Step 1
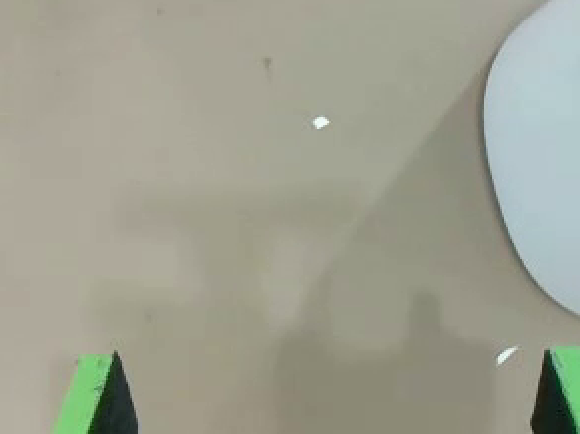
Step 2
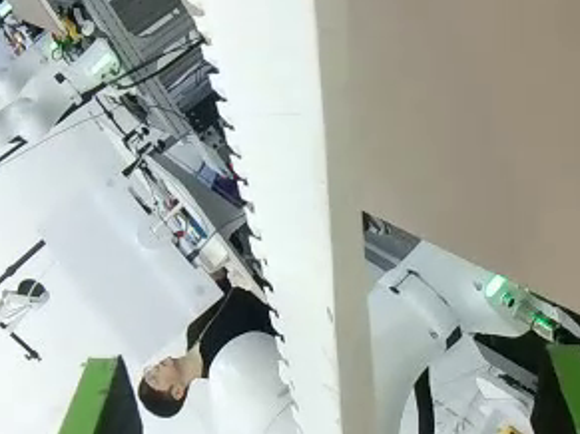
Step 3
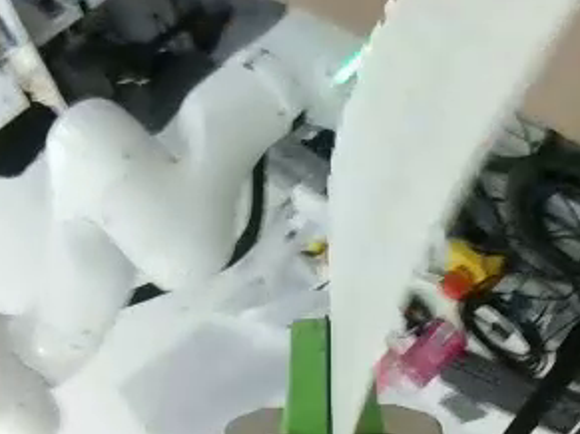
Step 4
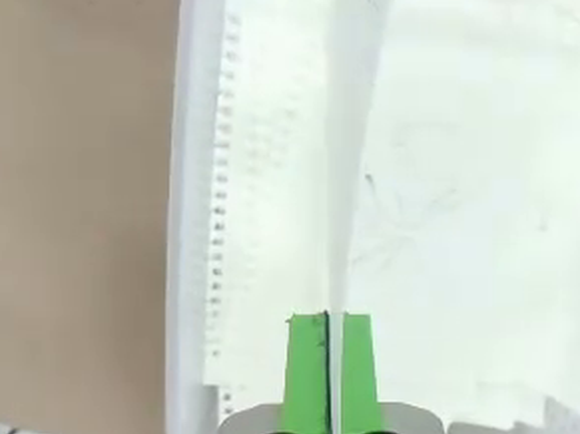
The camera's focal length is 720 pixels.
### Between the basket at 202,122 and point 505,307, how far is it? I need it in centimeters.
17.2

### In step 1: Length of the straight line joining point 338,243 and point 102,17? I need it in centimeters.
11.7

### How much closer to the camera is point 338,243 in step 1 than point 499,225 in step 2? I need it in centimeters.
26.4

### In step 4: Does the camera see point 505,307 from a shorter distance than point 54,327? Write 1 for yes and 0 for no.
1

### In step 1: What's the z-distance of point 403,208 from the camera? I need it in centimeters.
25.5

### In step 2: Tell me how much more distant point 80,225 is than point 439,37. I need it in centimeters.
230.9

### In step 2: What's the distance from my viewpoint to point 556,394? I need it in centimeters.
12.5

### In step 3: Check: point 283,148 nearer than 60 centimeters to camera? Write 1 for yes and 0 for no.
0

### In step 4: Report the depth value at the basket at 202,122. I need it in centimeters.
30.7

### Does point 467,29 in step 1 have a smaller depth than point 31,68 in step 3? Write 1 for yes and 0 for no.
1

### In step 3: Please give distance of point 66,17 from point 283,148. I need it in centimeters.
167.9

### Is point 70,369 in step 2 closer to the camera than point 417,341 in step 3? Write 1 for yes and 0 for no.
0

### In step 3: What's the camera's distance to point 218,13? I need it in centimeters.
300.6

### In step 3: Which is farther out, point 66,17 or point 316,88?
point 66,17

